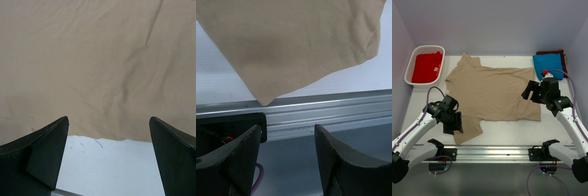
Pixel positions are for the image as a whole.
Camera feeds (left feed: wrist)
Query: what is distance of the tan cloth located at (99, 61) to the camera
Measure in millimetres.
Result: 334 millimetres.
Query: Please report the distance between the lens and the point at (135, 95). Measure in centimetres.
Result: 30.5 centimetres.
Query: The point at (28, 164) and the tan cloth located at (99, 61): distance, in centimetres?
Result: 27.9 centimetres.
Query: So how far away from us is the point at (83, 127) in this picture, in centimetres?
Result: 36.3 centimetres.
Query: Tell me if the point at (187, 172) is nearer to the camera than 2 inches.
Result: No.
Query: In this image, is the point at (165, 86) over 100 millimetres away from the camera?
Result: Yes.
